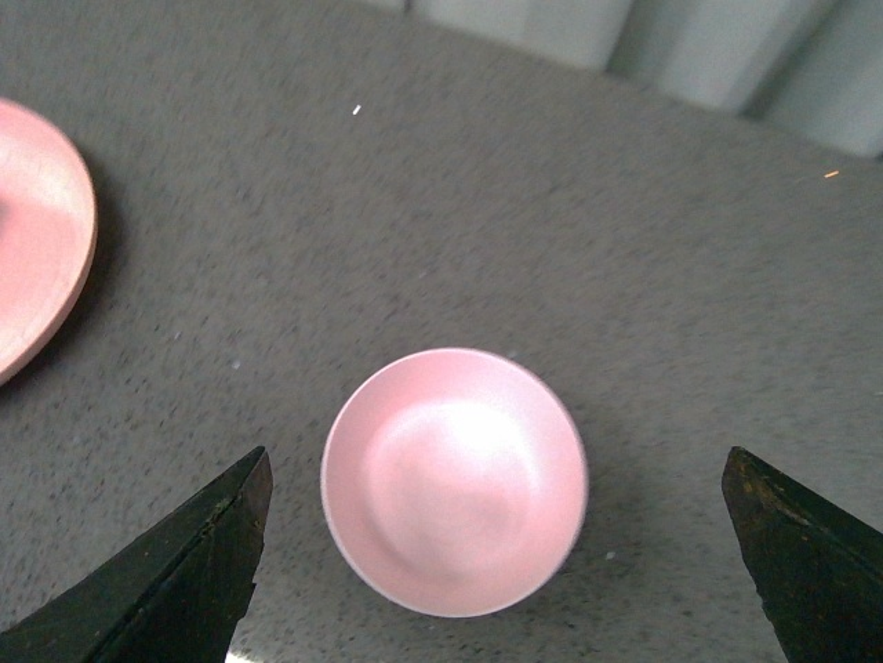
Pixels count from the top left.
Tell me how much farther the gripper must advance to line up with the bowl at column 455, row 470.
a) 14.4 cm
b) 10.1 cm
a
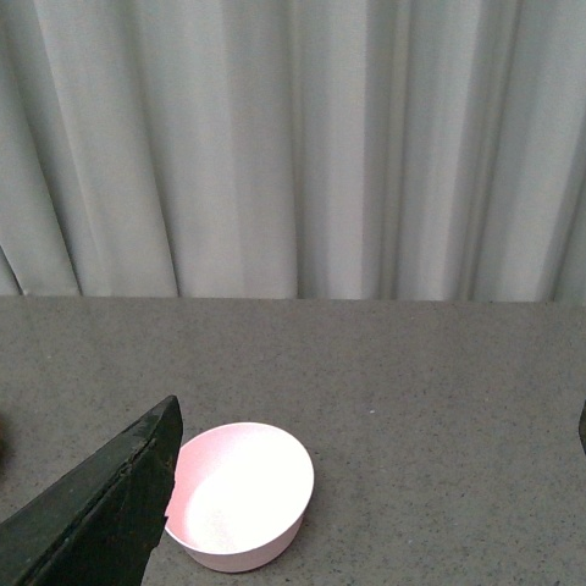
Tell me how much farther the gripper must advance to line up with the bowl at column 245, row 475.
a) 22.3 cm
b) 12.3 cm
a
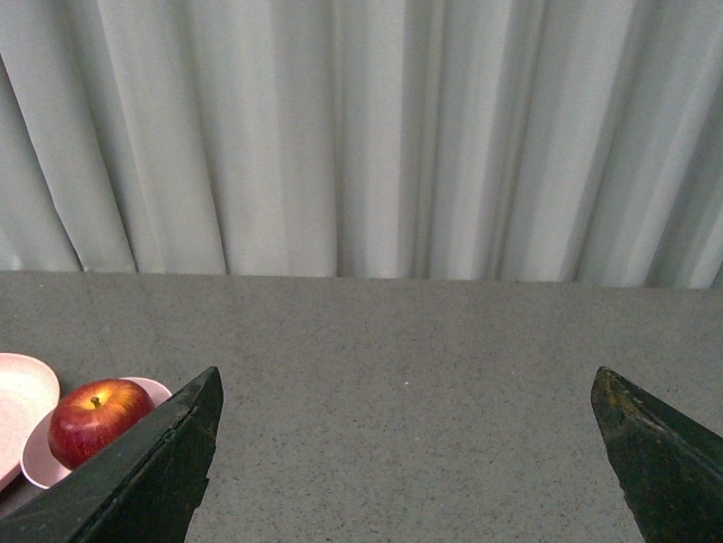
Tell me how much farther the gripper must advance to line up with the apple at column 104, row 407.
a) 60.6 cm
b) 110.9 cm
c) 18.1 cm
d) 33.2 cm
c
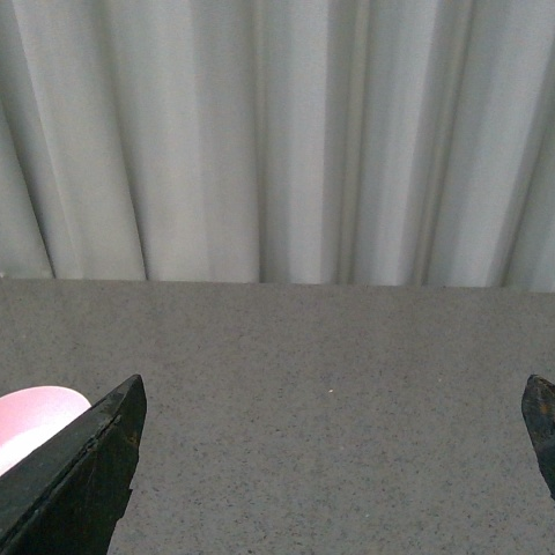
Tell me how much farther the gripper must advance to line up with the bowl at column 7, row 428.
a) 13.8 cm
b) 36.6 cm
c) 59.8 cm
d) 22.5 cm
d
